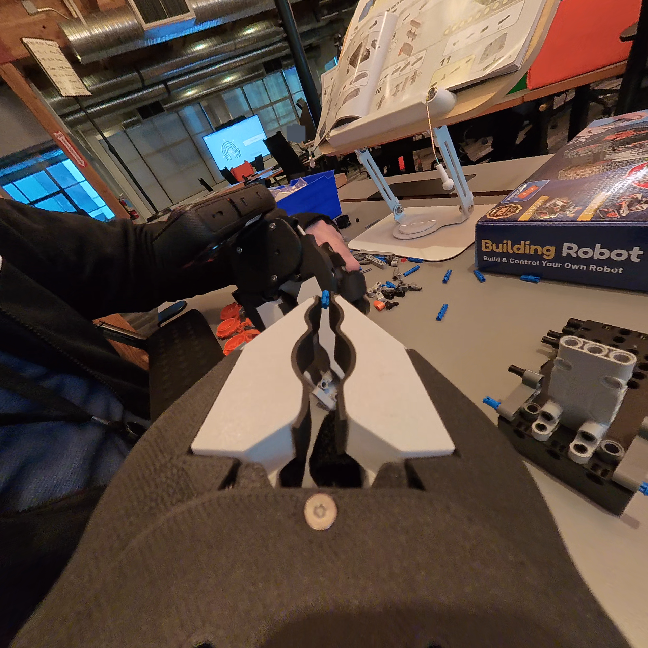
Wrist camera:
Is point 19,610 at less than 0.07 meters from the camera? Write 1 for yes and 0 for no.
0
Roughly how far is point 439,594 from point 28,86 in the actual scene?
Approximately 5.658 meters.
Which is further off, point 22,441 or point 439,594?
Point 22,441.
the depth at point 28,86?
Somewhere near 3.294 meters.
